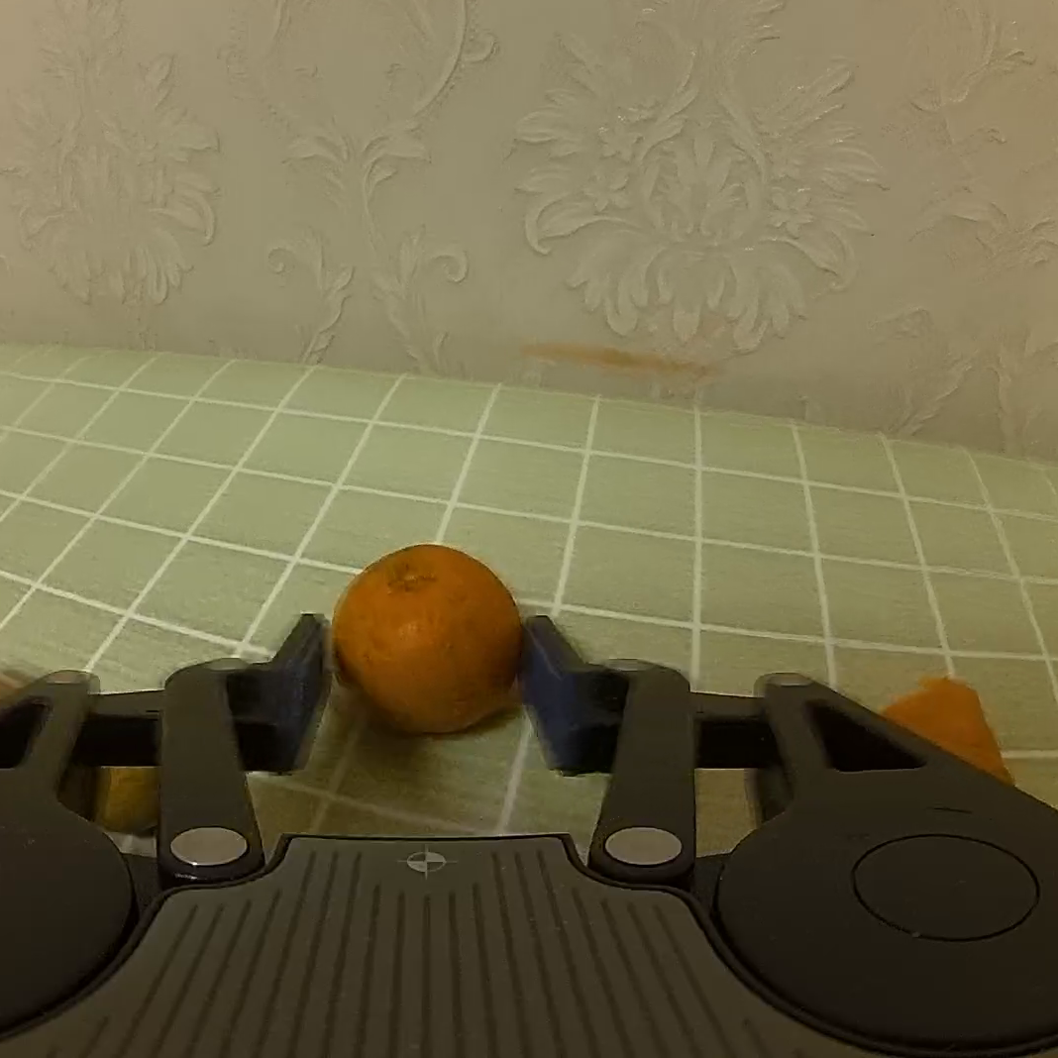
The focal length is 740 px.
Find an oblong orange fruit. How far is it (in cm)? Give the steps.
Location: (424, 626)
Endpoints: (354, 683), (509, 594)
Size in the image = √((509 - 354)² + (683 - 594)²) = 179 px
Physical size ≈ 3.5 cm
Distance = focal length · physical size / size in the image = 740 · 3.5 / 179 = 14.5 cm
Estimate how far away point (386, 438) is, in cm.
26.0
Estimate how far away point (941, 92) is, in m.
0.195
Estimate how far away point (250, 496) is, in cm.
23.7
